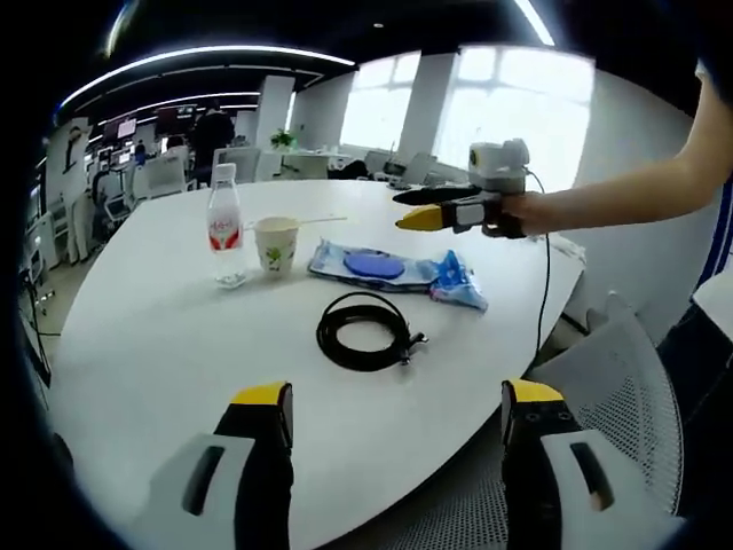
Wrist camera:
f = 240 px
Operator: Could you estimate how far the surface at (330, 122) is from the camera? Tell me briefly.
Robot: Approximately 4187 millimetres.
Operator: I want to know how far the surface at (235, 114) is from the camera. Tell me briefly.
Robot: The surface at (235, 114) sits about 3838 millimetres away.
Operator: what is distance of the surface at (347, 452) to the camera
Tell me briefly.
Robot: 165 millimetres or so.
